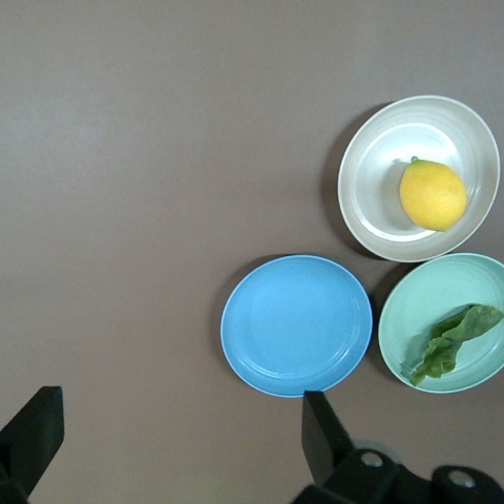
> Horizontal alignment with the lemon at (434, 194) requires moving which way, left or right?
right
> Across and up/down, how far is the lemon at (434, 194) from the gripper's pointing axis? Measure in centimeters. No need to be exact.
26 cm right and 11 cm up
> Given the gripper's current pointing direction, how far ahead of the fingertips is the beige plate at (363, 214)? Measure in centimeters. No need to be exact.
35 cm
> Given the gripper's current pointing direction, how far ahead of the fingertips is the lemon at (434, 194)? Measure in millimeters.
300 mm
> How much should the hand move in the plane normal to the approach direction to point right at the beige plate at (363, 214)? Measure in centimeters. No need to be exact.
20 cm right and 8 cm up
